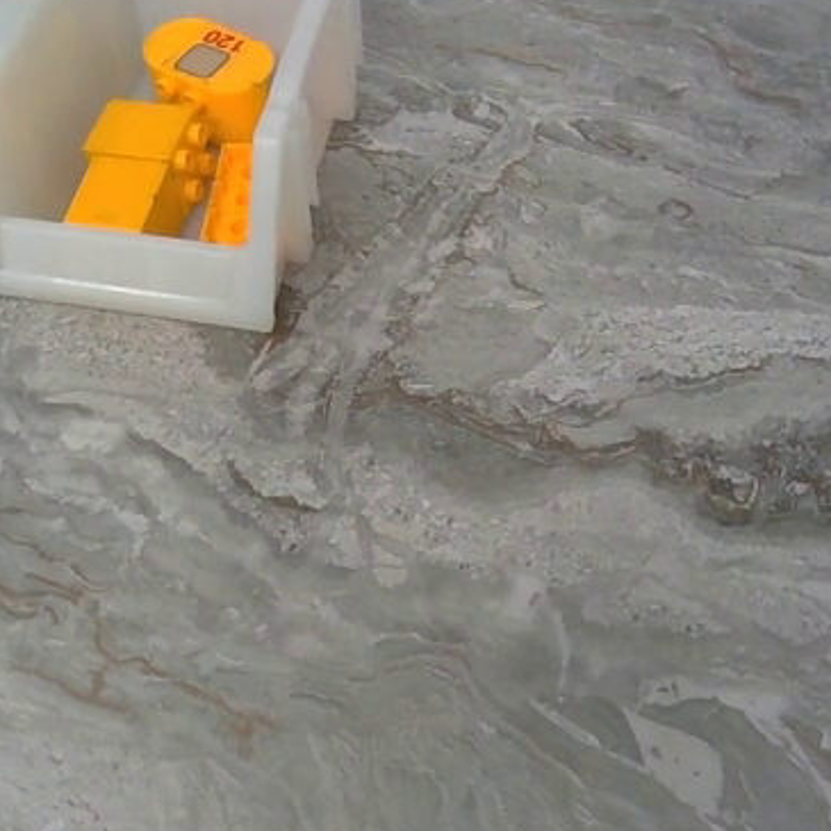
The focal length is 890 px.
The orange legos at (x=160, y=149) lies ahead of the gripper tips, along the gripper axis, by 31 cm.
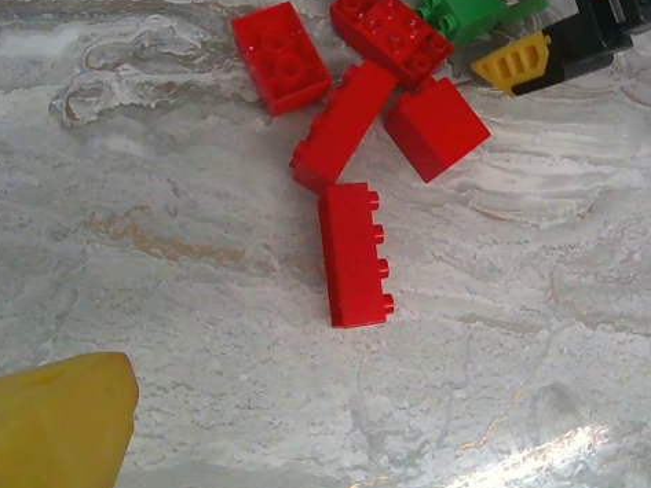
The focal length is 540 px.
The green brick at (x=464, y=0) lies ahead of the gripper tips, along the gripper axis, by 24 cm.
